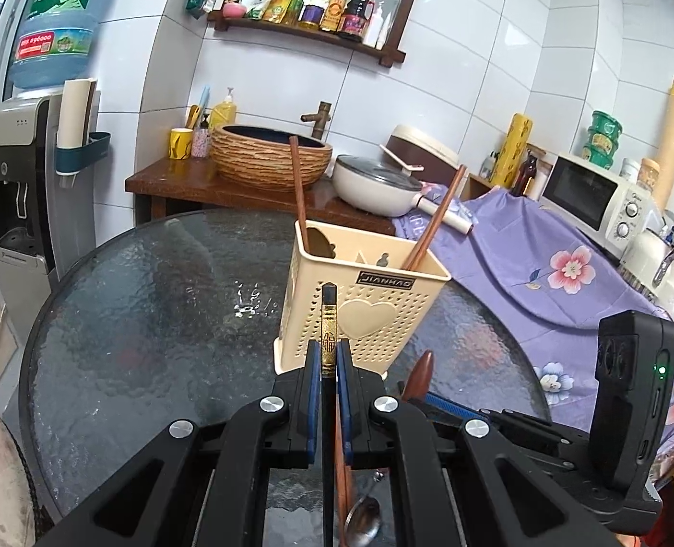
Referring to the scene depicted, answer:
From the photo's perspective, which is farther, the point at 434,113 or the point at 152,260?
the point at 434,113

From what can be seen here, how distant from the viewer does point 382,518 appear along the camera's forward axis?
19.0cm

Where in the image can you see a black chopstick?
[329,332]

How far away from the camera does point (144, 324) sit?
0.29 meters

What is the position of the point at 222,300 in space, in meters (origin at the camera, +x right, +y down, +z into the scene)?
(-0.155, 0.037, 0.379)

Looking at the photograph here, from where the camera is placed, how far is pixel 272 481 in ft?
0.66

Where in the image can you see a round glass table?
[138,323]

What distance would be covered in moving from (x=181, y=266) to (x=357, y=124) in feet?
3.14

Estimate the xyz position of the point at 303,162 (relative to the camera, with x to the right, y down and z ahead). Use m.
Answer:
(-0.091, -0.303, 0.760)

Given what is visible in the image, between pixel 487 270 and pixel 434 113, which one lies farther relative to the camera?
pixel 434 113

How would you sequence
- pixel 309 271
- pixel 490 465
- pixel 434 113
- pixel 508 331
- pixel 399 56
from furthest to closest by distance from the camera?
pixel 434 113
pixel 399 56
pixel 508 331
pixel 309 271
pixel 490 465

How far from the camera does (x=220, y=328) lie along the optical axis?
336 mm

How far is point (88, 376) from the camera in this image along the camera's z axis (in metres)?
0.21

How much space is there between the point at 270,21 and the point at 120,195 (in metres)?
0.78

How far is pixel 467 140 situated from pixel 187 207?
1191 mm

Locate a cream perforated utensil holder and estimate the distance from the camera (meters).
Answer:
(362, 304), 0.256 meters

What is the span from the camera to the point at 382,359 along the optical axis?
1.031 ft

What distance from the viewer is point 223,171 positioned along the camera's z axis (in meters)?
0.77

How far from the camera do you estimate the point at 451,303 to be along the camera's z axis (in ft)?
1.79

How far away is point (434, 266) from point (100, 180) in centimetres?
96.0

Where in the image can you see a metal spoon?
(362, 522)
